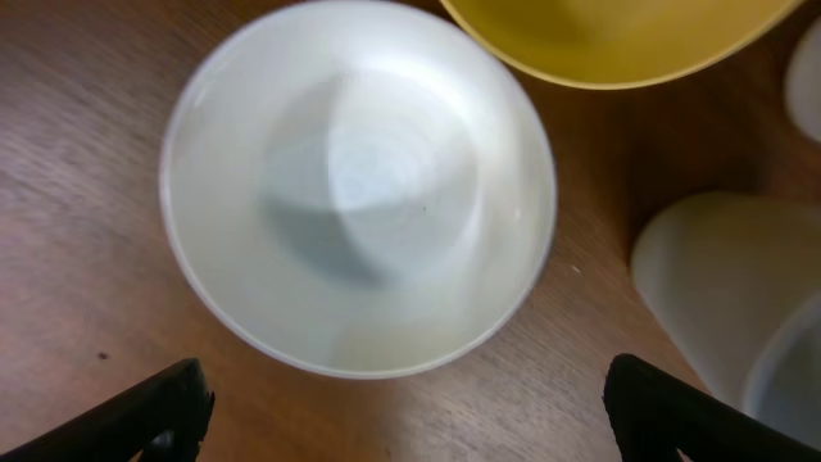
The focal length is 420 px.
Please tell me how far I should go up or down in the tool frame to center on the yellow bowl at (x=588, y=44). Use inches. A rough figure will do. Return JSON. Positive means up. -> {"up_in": 3}
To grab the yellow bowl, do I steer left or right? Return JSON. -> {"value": "right"}
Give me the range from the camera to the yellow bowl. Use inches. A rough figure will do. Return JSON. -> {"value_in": 6}
